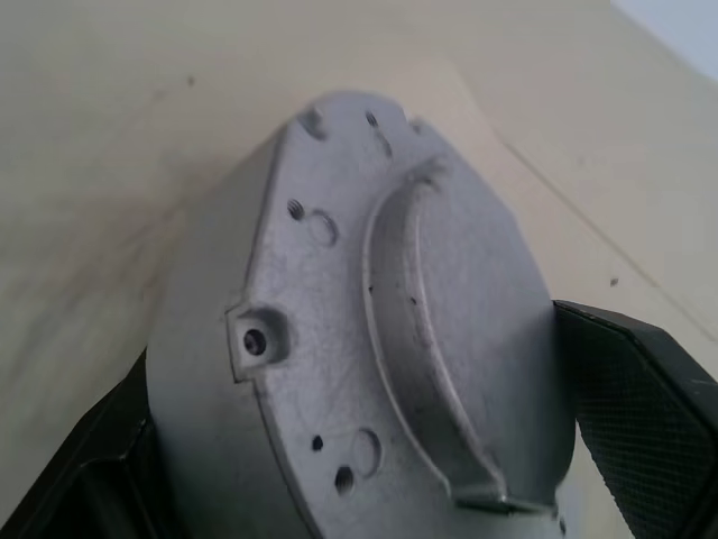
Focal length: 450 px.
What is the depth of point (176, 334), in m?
0.064
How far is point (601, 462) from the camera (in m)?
0.078
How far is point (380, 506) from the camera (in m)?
0.056
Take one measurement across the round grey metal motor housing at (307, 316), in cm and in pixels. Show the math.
True size ≈ 7.5 cm
Endpoints: (158, 316), (552, 316)
Size in pixels = 552 − 158 = 394 px
